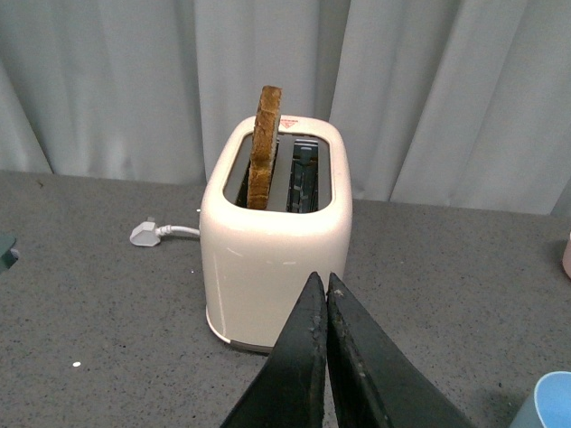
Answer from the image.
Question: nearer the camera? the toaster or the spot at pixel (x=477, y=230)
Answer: toaster

